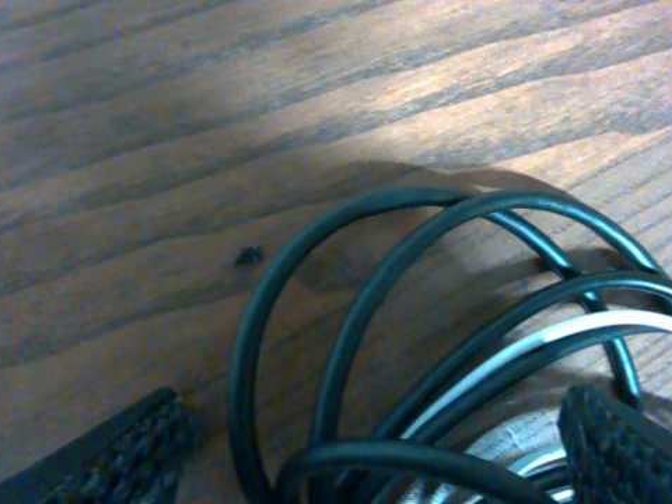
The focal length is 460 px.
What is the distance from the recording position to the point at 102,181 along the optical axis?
10.3cm

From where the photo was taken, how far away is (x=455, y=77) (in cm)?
11.3

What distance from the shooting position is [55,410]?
100 millimetres

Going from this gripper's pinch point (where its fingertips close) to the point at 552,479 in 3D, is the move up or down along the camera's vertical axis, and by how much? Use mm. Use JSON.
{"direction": "down", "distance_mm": 18}

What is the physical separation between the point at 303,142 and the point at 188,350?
0.054 m

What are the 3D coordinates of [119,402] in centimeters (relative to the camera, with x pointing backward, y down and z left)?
(-10.1, 3.2, 4.6)

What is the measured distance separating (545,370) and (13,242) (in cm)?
12.5

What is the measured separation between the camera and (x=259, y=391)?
0.104m

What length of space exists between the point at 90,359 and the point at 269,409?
39 millimetres

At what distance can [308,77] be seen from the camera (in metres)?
0.109

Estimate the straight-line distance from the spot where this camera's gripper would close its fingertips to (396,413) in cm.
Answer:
0.8

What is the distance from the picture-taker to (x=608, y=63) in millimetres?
117

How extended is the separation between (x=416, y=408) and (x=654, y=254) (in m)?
0.078

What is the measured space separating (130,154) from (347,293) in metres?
0.057

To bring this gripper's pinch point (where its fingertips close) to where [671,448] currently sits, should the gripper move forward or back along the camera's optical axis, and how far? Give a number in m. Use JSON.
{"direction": "back", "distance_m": 0.032}

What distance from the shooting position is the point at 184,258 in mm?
104

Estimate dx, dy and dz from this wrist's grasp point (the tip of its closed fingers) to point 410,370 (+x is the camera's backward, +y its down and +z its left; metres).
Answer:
(-0.013, -0.006, -0.011)

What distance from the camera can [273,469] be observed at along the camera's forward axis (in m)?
0.103

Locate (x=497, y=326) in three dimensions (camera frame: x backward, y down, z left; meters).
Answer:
(-0.102, 0.017, -0.037)

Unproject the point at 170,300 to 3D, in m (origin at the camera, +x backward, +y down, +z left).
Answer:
(-0.103, 0.011, 0.036)

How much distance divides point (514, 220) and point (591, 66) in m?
0.051

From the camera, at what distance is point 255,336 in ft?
0.320
